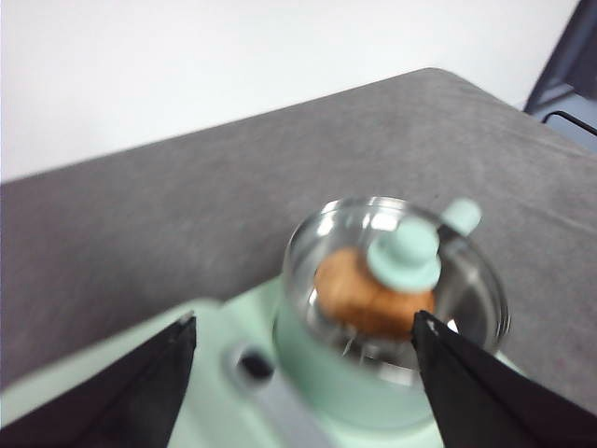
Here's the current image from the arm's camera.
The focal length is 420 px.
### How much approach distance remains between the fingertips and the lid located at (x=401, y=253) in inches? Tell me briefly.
5.5 inches in the pointing direction.

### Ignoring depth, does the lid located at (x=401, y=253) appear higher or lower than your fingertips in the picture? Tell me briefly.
In the picture, the lid located at (x=401, y=253) appears higher than the fingertips.

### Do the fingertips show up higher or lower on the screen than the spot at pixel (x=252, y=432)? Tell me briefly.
In the photo, the fingertips appear higher than the spot at pixel (x=252, y=432).

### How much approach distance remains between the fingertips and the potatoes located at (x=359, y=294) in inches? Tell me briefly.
5.9 inches in the pointing direction.

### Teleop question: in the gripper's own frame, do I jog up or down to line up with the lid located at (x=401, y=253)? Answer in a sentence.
You'd move down.

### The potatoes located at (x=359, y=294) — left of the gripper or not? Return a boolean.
false

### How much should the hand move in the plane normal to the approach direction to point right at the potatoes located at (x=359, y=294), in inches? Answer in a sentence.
Move 1.4 inches right and 3.0 inches down.

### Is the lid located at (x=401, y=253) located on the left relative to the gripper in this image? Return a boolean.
false

